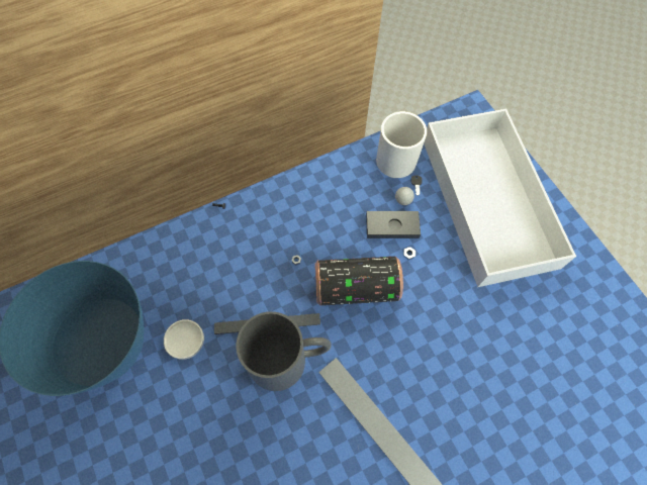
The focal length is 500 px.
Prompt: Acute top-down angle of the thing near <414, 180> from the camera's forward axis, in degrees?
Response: 0

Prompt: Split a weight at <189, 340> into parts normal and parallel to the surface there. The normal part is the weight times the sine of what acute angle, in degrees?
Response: 90

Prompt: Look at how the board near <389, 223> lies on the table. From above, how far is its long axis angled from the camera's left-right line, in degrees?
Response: 0

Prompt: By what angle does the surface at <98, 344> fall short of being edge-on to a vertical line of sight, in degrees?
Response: 90

